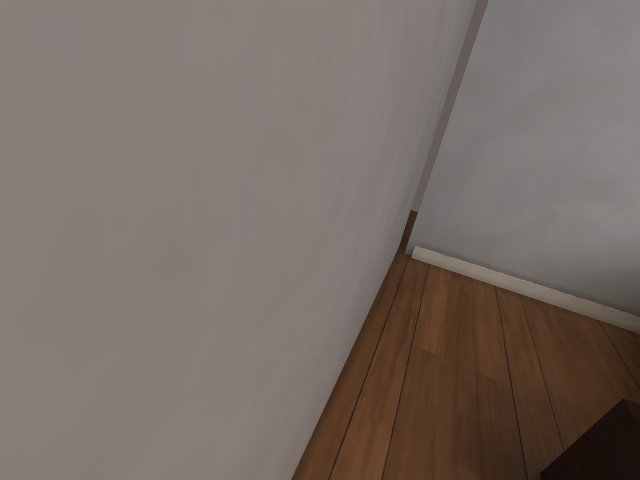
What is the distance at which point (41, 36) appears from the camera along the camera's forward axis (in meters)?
0.07

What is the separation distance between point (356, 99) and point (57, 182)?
26.9 cm

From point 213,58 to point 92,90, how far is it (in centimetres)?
5.3

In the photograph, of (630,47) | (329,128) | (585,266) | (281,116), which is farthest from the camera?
(585,266)

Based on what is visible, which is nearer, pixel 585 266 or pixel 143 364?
pixel 143 364

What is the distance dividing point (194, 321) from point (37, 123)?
0.12 metres

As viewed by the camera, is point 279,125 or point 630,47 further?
point 630,47

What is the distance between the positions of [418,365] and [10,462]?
47.91 inches

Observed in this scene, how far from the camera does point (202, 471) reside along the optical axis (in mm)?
238

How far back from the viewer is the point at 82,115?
0.09 meters

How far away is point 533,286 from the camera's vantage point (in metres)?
1.62

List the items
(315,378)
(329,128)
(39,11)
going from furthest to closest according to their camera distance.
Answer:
(315,378) → (329,128) → (39,11)

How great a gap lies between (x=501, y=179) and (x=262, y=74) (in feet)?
5.57

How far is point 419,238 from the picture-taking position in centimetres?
182.0

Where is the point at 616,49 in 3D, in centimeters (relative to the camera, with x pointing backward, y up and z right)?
(-115.5, 78.2, 121.8)

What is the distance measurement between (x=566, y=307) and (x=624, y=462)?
4.045 ft

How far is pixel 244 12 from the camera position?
127 mm

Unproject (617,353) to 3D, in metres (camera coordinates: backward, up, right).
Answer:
(-1.336, -0.539, 1.414)

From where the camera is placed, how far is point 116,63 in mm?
88

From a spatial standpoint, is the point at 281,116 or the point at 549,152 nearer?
the point at 281,116

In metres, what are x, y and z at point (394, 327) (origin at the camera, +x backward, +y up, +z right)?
(-1.287, -0.401, 0.341)

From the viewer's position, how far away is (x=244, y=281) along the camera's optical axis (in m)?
0.20

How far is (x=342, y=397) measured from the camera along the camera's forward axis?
3.164 feet
